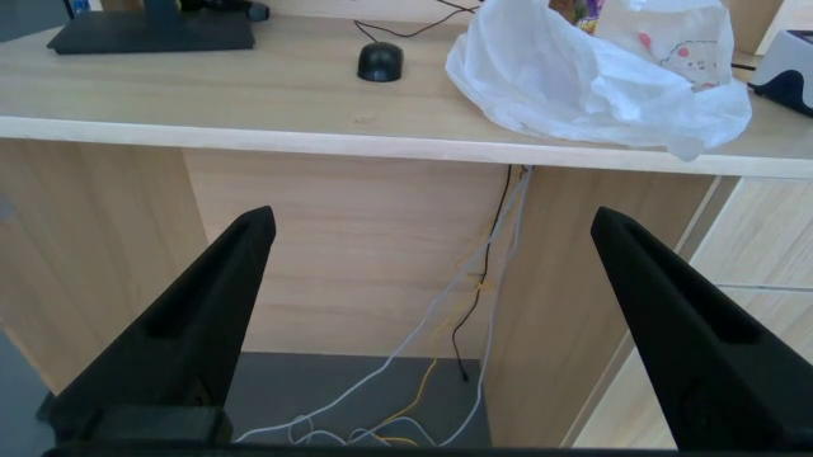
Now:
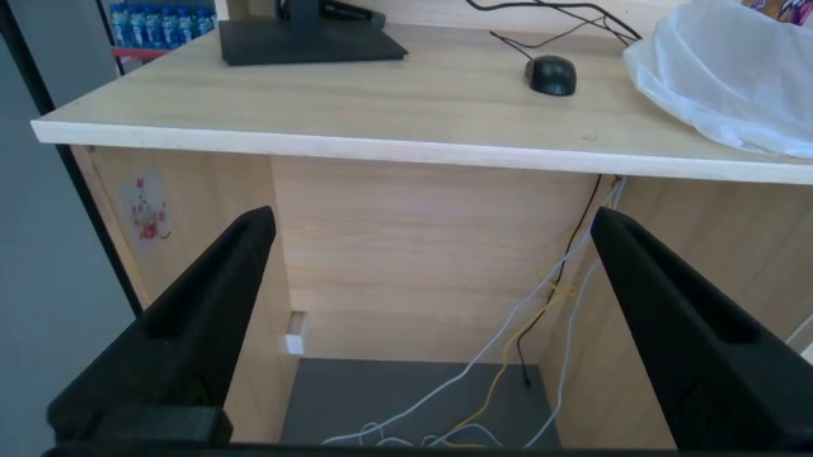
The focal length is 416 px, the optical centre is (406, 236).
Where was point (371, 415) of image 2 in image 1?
[302, 406]
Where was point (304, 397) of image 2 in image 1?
[238, 387]
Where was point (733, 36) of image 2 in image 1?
[514, 19]
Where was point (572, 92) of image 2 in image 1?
[397, 77]
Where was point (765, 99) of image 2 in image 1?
[527, 82]
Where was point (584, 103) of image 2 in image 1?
[396, 89]
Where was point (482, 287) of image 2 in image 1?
[408, 280]
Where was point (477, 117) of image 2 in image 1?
[258, 102]
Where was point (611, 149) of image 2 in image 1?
[364, 131]
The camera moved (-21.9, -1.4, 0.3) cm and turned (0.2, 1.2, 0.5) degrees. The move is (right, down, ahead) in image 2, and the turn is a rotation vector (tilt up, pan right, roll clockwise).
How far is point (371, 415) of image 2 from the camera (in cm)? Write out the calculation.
Match in image 1: (302, 406)
Lens distortion: small
With the camera's turn undone = (302, 406) rotated by (-0.2, -1.2, -0.5) degrees = (294, 410)
Disparity in x = 294 - 371 = -77 px
Pixels from centre = 294 - 406 = -112 px
Depth = (focal length * move right - pixels from centre * move ahead) / disparity = (416 * (-21.9) - (-112) * 0.3) / (-77) = (-9110.4 - (-33.6)) / (-77) = -9076.8 / (-77) = 117.9 cm
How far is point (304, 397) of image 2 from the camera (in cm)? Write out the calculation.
Match in image 1: (238, 387)
Lens distortion: small
With the camera's turn undone = (238, 387) rotated by (-0.2, -1.2, -0.5) degrees = (229, 391)
Disparity in x = 229 - 304 = -75 px
Pixels from centre = 229 - 406 = -177 px
Depth = (focal length * move right - pixels from centre * move ahead) / disparity = (416 * (-21.9) - (-177) * 0.3) / (-75) = (-9110.4 - (-53.1)) / (-75) = -9057.3 / (-75) = 120.8 cm
